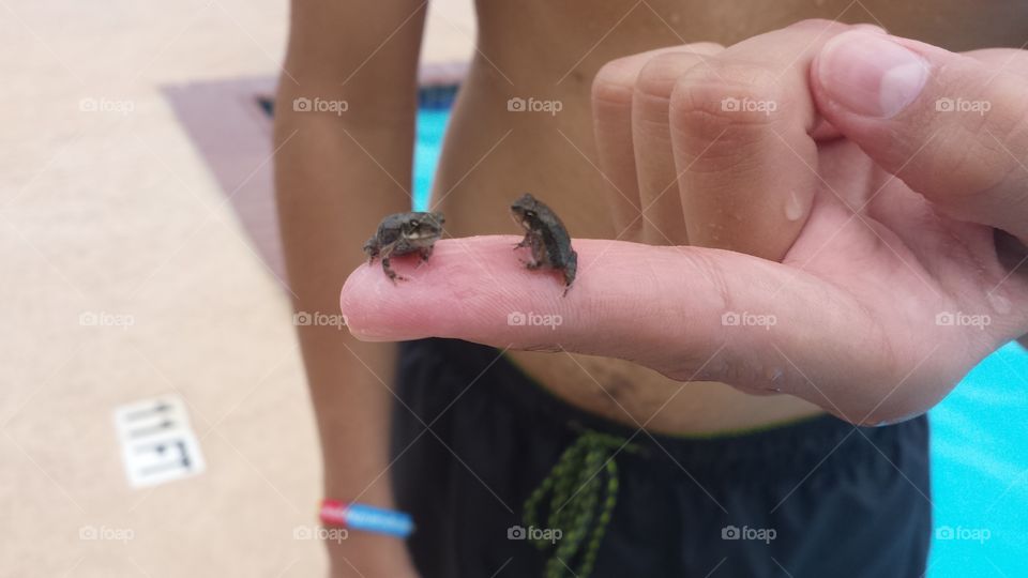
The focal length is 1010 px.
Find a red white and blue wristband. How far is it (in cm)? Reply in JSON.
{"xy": [366, 518], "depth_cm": 60.7}
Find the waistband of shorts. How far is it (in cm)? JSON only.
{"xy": [671, 450], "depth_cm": 56.0}
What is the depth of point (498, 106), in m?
0.59
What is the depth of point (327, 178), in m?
0.60
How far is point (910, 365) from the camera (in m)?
0.40
